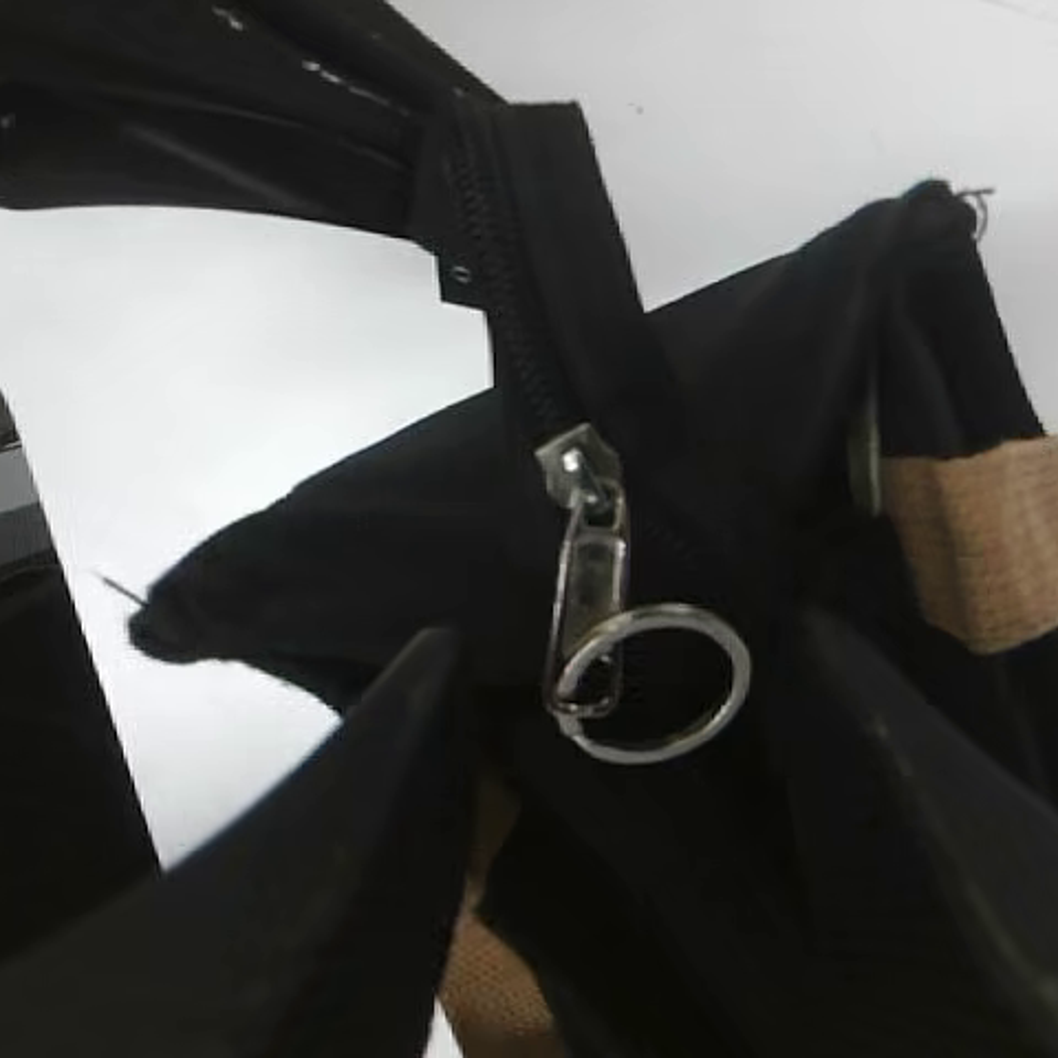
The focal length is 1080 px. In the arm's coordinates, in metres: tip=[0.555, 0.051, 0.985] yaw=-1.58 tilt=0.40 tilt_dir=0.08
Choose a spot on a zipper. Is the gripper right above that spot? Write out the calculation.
Zipper: pixel (600, 607)
Going straight down, the gripper lands at: (641, 674)
Error right in the picture ≈ -0.005 m
Error up in the picture ≈ 0.010 m
Picture right, in the arm's axes = (cos(yaw), sin(yaw)) = (cos(-1.58), sin(-1.58)) = (-0.009, -1.000)
Picture up, in the arm's axes = (-sin(yaw), cos(yaw)) = (1.000, -0.009)
Move = error right × picture right + error up × picture up = -0.005 × (-0.009, -1.000) + 0.010 × (1.000, -0.009) = (0.010, 0.005) m
Goal = tip + move = (0.555, 0.051) + (0.010, 0.005) = (0.565, 0.056) m
Distance to move = √(0.010² + 0.005²) = 0.011 m
Lined up (within 0.02 m)? 0.011 < 0.02, so yes
